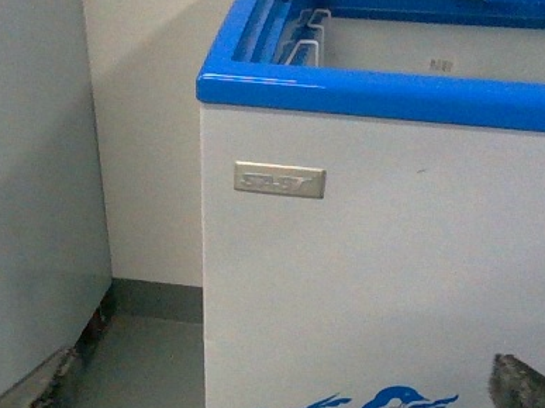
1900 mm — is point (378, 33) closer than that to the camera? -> Yes
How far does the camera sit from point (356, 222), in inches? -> It's 17.6 in away.
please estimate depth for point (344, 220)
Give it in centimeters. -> 44.8 cm.
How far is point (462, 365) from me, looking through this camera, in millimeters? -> Around 495 mm.
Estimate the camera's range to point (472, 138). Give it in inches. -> The camera is 16.0 in from point (472, 138).
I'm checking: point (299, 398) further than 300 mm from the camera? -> Yes
